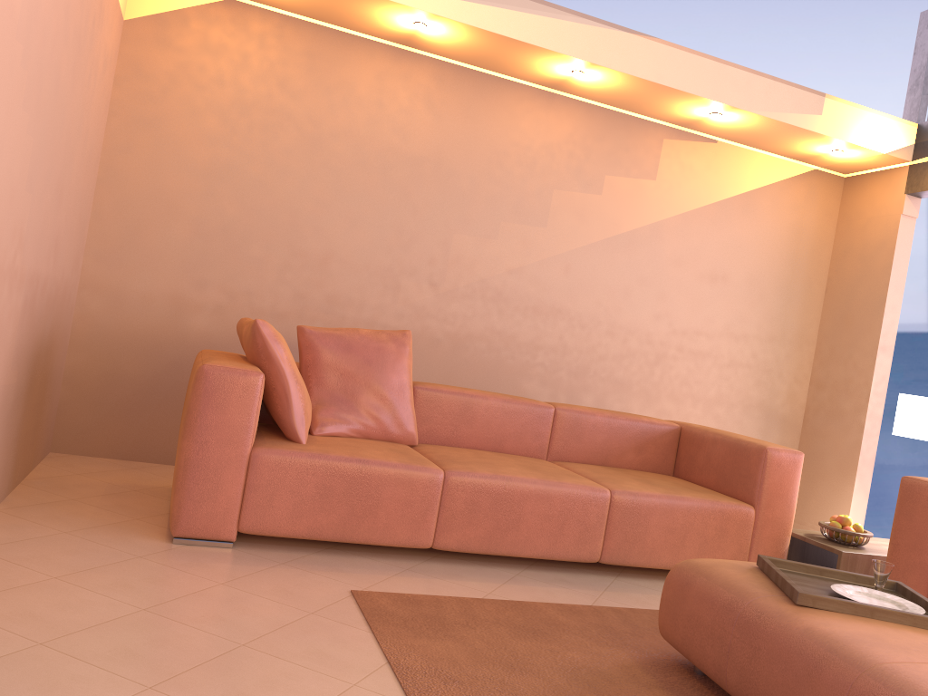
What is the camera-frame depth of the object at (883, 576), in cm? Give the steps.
Edge pixels: (882, 559), (882, 590)
Actual size parallel to the image plane ≈ 9.4 cm
Apparent size = 590 - 559 = 31 px
Focal length ≈ 800 px
Depth = focal length · actual size / apparent size = 800 · 9.4 / 31 = 242.6 cm
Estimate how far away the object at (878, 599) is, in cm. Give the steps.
Edge pixels: (830, 586), (925, 610)
Actual size parallel to the image plane ≈ 27.3 cm
Apparent size = √((925 - 830)² + (610 - 586)²) = 98 px
Depth = focal length · actual size / apparent size = 800 · 27.3 / 98 = 222.9 cm
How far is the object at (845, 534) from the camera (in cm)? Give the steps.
Edge pixels: (818, 523), (872, 536)
Actual size parallel to the image plane ≈ 26.3 cm
Apparent size = √((872 - 818)² + (536 - 523)²) = 56 px
Depth = focal length · actual size / apparent size = 800 · 26.3 / 56 = 375.7 cm
